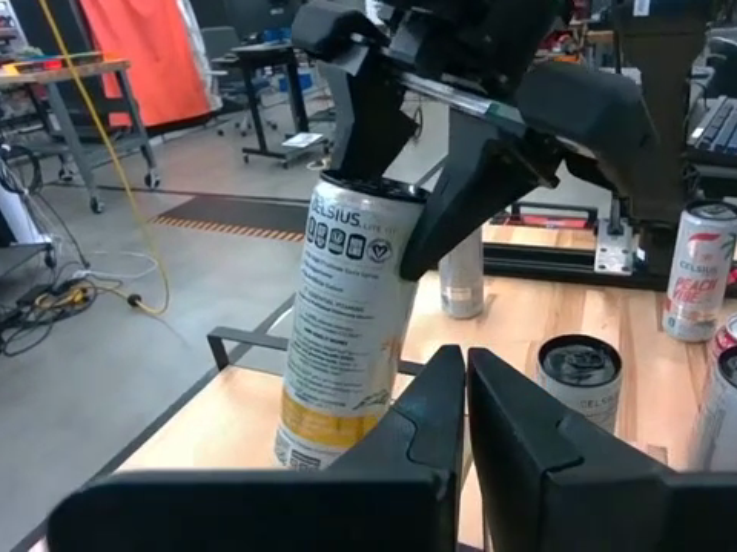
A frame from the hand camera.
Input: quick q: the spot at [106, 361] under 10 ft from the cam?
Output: yes
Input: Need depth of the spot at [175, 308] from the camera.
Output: 8.2 ft
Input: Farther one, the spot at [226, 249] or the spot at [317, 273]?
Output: the spot at [226, 249]
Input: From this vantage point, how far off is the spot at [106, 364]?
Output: 7.2 ft
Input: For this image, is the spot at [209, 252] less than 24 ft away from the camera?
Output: yes
